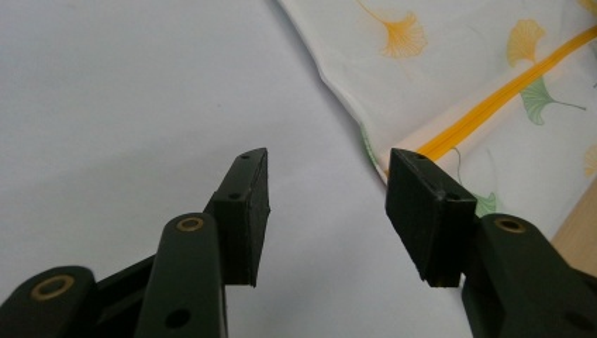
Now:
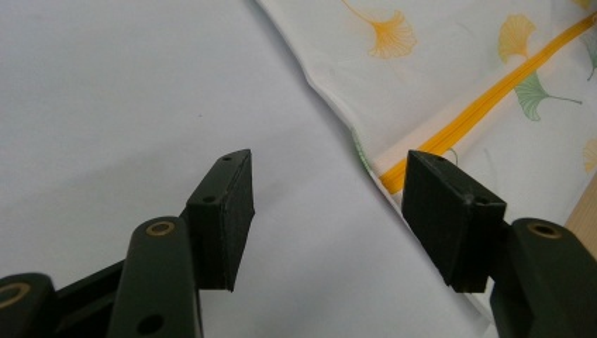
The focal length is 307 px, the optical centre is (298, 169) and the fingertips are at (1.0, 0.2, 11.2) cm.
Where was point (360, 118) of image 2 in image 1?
[369, 114]
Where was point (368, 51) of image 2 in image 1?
[379, 50]
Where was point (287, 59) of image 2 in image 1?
[302, 56]
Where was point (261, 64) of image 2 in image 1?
[277, 59]
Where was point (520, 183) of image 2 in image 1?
[520, 184]
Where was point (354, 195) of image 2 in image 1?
[360, 187]
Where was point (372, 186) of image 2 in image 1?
[378, 180]
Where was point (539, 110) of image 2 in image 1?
[544, 114]
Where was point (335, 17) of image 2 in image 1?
[350, 16]
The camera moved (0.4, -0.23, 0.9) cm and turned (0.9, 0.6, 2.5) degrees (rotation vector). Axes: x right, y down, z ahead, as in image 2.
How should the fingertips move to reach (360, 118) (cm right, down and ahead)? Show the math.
Match in image 1: (369, 114)
Lens distortion: small
With the camera's turn undone = (369, 114) rotated by (-0.9, -0.6, -2.5) degrees = (363, 116)
Parallax in x = 363 − 360 = 3 px, too small to triangulate
Depth ≈ 17.8 cm
Right of the camera = (x − centre x) × depth / focal length = (360 − 298) × 17.8 / 307 = 3.6 cm
Down from the camera = (y − centre y) × depth / focal length = (118 − 169) × 17.8 / 307 = -3.0 cm
From the fingertips = (right, down, depth) − fingertips = (3.6, -3.0, 17.8) − (1.0, 0.2, 11.2) = (2.6, -3.2, 6.6) cm
Between the fingers? no
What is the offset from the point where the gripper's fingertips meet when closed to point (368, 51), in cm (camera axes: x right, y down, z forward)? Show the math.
Match in image 1: (379, 50)
Lens distortion: small
With the camera's turn undone = (379, 50) rotated by (-0.9, -0.6, -2.5) degrees = (370, 53)
Parallax in x = 370 − 368 = 2 px, too small to triangulate
Depth ≈ 19.5 cm
Right of the camera = (x − centre x) × depth / focal length = (368 − 298) × 19.5 / 307 = 4.4 cm
Down from the camera = (y − centre y) × depth / focal length = (51 − 169) × 19.5 / 307 = -7.5 cm
From the fingertips = (right, down, depth) − fingertips = (4.4, -7.5, 19.5) − (1.0, 0.2, 11.2) = (3.4, -7.7, 8.3) cm
Between the fingers? no
